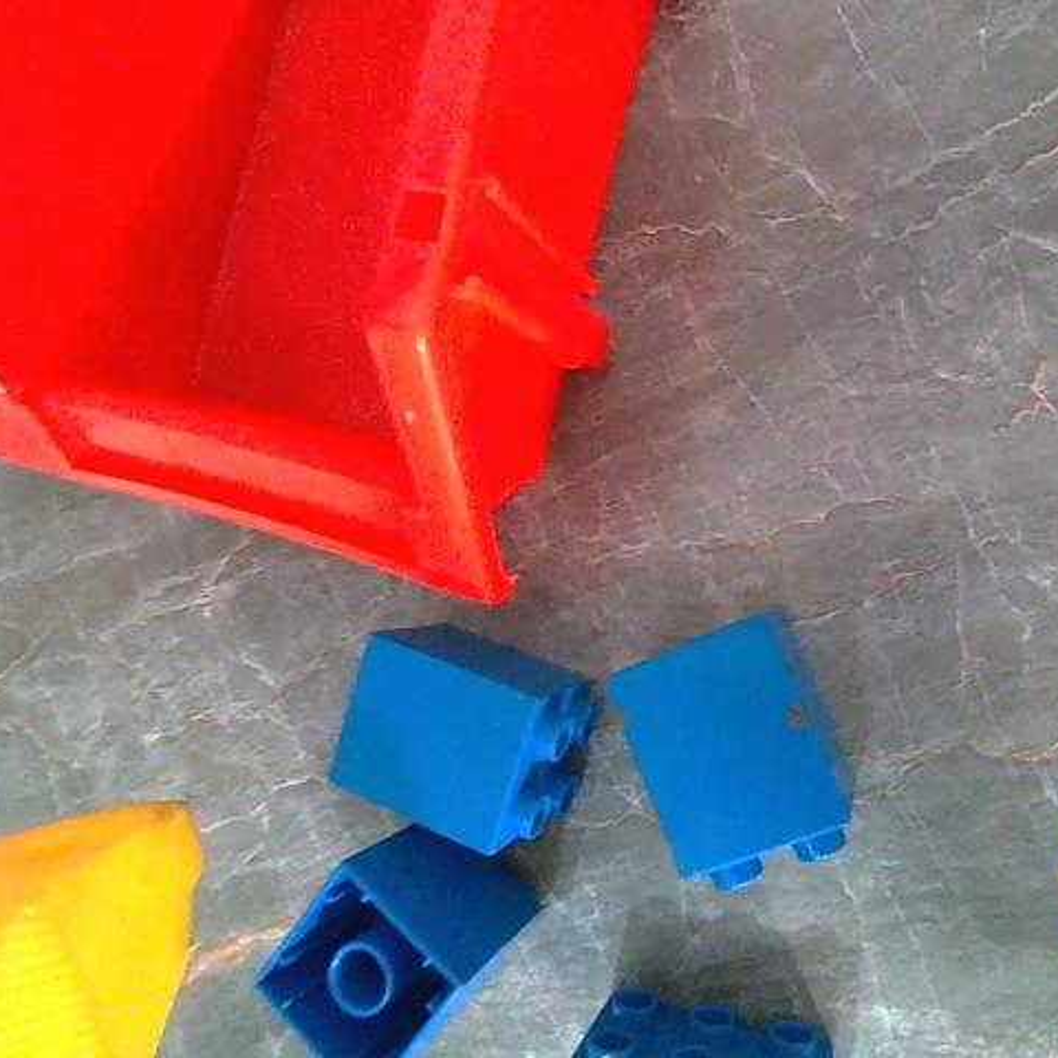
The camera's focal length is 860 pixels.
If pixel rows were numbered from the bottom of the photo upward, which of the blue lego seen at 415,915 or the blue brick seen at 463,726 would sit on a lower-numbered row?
the blue lego

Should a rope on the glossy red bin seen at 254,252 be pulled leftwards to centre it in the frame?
no

